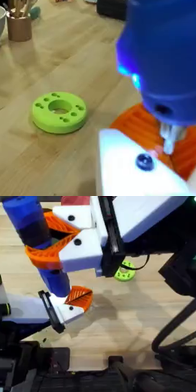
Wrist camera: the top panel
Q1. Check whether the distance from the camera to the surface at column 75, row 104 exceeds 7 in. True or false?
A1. True

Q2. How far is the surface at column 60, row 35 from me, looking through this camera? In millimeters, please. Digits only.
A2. 696

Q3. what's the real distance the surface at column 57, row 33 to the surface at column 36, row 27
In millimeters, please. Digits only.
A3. 69

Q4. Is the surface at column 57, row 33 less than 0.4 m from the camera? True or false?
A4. False

